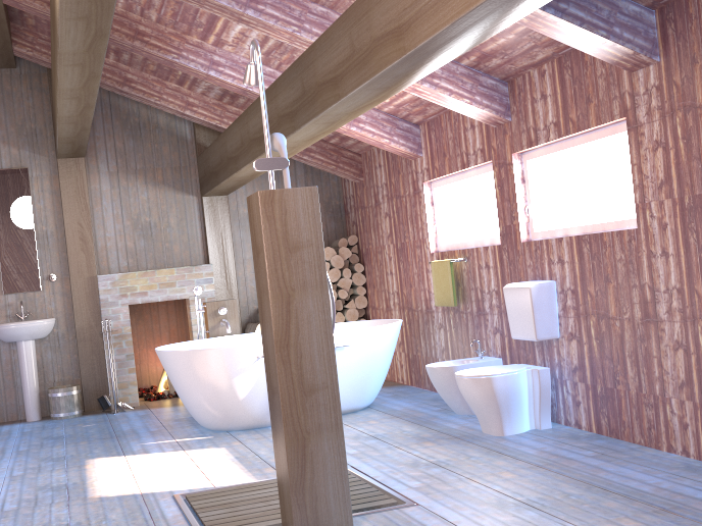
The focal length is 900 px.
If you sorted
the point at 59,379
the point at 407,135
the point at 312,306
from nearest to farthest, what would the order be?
the point at 312,306, the point at 407,135, the point at 59,379

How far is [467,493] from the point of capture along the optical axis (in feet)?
14.1

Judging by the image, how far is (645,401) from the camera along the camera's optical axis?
4.88m

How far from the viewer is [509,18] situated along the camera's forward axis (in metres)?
3.41

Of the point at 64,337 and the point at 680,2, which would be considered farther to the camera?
the point at 64,337

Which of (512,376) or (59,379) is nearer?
(512,376)

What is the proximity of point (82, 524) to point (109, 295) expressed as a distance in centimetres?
444

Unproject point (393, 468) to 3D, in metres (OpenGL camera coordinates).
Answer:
(0.23, -1.13, -4.96)

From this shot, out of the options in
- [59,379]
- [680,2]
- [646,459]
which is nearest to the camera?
[680,2]

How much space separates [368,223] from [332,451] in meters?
5.24

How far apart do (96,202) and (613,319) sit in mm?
5493

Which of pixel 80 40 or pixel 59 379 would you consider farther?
pixel 59 379

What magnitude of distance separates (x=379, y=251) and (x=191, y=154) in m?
2.17

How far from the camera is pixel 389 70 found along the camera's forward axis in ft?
13.4

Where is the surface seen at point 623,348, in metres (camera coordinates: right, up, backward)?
(1.49, -0.47, -5.02)

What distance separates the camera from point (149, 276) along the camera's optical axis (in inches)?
343

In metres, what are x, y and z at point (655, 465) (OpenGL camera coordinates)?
(1.49, -0.99, -4.49)

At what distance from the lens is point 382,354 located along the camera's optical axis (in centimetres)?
695

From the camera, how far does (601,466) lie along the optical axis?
458cm

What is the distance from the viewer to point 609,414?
17.1ft

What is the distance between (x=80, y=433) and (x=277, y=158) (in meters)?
4.19

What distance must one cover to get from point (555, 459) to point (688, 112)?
1.87 meters

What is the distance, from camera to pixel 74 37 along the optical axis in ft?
15.2
